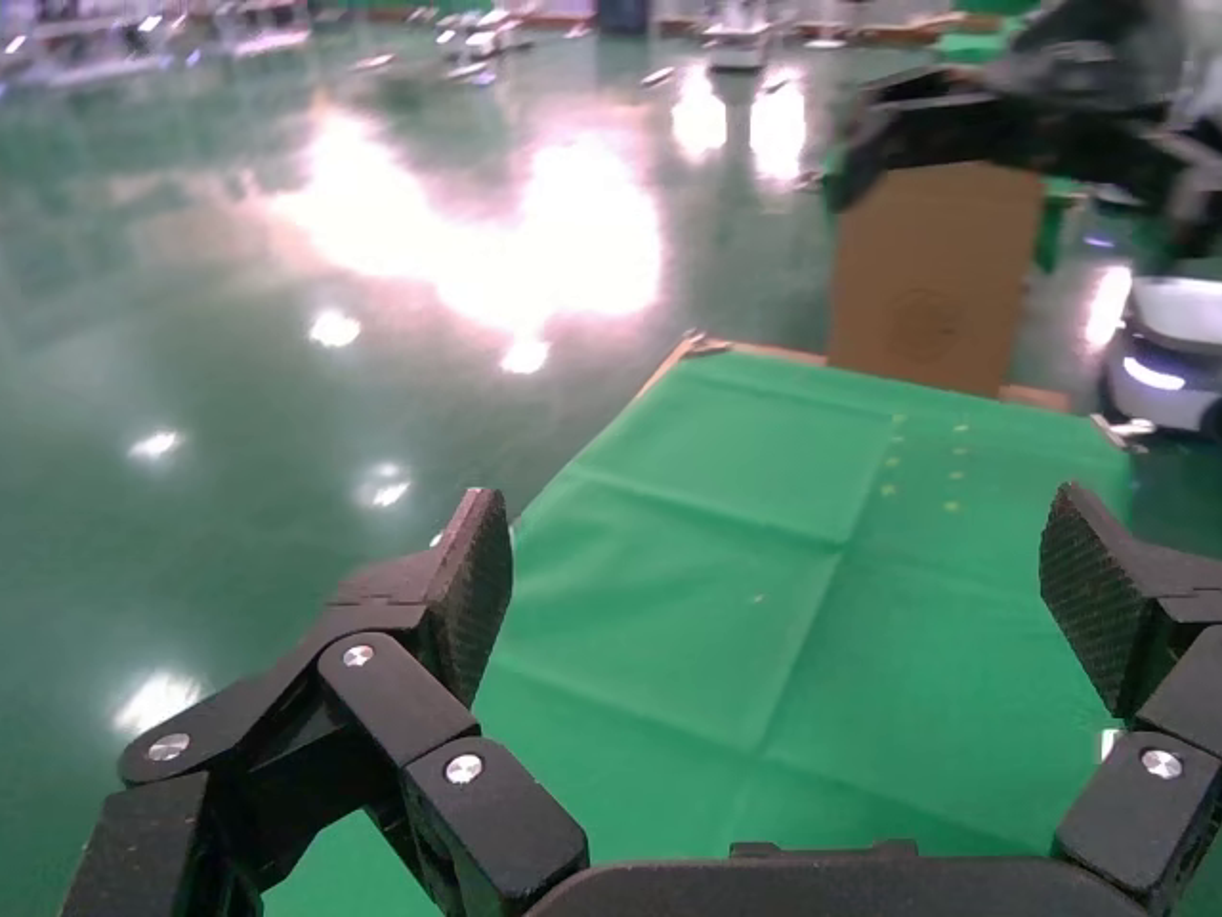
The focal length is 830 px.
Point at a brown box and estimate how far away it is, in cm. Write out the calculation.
Pixel: (942, 228)
Endpoints: (834, 249), (1023, 288)
Apparent size = √((1023 - 834)² + (288 - 249)²) = 193 px
Actual size ≈ 41.0 cm
Distance = focal length · actual size / apparent size = 830 · 41.0 / 193 = 176.3 cm
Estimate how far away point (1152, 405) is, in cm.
226.6
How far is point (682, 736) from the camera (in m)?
0.66
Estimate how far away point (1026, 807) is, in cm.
62.3
